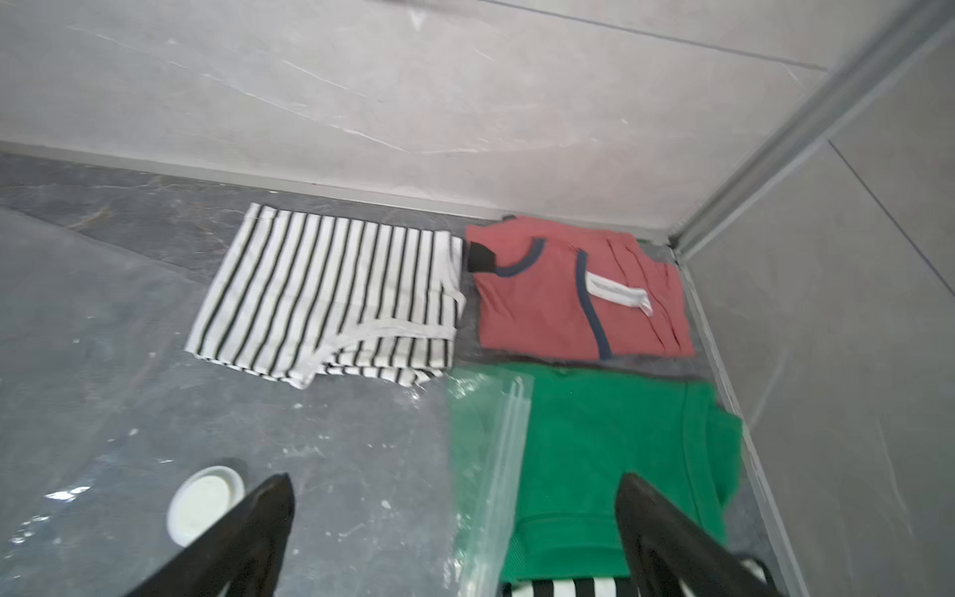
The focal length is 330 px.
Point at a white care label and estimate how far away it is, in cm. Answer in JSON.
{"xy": [631, 297], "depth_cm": 43.1}
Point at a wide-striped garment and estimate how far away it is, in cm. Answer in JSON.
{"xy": [333, 295], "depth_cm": 38.2}
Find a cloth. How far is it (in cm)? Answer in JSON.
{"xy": [552, 270], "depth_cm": 43.0}
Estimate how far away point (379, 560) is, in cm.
27.9
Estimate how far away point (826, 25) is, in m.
0.306
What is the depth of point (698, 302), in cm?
51.0
